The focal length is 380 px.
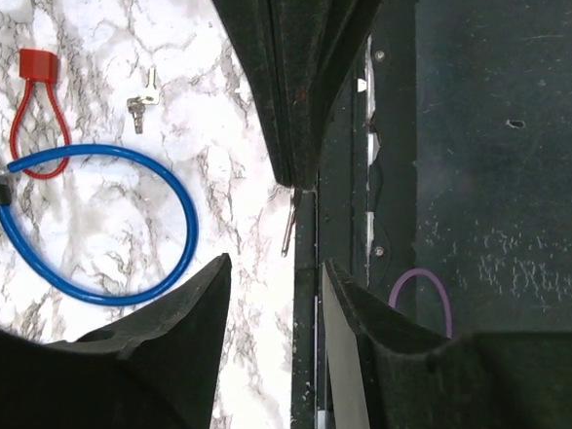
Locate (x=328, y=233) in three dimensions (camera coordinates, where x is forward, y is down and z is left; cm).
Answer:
(46.7, 2.4, -5.3)

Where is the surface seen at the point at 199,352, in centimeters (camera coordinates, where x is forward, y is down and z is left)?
(9.3, 3.4, 2.1)

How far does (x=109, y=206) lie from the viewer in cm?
44.1

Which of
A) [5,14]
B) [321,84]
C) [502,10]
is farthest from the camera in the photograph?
[502,10]

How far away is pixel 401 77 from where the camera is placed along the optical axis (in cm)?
47.2

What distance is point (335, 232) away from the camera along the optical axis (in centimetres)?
46.7

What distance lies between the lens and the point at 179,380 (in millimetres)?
78

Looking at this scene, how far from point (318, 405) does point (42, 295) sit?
35.1cm

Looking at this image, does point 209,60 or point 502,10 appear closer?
point 209,60

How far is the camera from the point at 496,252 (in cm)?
48.4

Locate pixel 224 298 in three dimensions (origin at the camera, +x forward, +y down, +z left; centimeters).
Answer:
(12.8, 2.8, 2.0)

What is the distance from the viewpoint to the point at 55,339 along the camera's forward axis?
436mm

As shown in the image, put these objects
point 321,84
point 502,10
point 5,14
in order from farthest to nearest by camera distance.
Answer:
point 502,10, point 5,14, point 321,84

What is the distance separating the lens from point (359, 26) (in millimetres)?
137

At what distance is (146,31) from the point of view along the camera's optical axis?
0.445m

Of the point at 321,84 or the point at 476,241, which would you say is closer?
the point at 321,84

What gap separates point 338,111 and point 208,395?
413 mm

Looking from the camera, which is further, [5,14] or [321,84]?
[5,14]

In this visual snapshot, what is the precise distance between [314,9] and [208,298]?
8.0cm

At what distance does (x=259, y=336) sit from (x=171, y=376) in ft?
1.319

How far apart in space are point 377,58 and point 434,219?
0.212 meters

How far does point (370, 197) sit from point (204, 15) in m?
0.294

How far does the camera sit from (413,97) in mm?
474
